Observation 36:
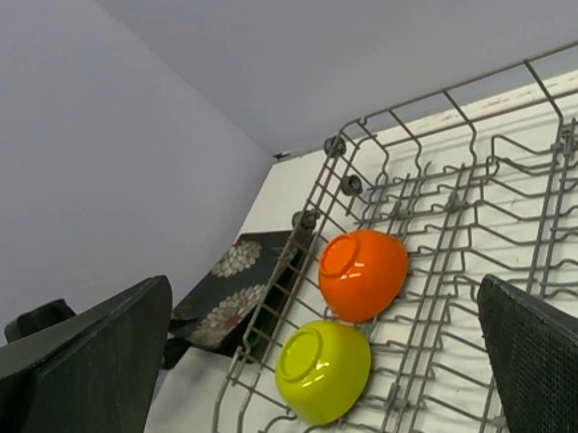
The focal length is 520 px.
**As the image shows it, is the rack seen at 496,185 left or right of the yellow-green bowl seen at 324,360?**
Right.

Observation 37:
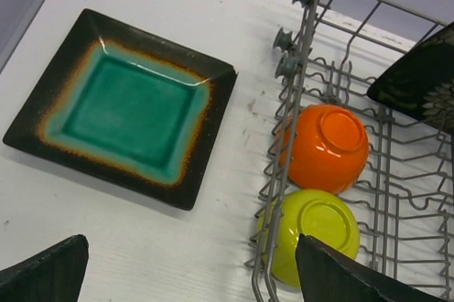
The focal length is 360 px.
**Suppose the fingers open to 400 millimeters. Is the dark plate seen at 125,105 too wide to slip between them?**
Nope.

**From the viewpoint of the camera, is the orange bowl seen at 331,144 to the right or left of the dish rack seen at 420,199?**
Left.

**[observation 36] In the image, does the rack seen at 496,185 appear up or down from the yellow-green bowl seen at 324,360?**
Up.

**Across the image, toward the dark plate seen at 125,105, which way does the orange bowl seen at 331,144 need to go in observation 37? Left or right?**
Left.

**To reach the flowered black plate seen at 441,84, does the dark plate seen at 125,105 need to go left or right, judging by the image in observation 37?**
Right.

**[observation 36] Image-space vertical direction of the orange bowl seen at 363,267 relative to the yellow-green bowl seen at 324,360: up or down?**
Up.

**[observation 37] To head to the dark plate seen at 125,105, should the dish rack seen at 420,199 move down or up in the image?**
Up.

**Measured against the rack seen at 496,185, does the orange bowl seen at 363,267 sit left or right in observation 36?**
Left.

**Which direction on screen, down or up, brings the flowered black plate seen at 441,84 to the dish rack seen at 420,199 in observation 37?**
Down.

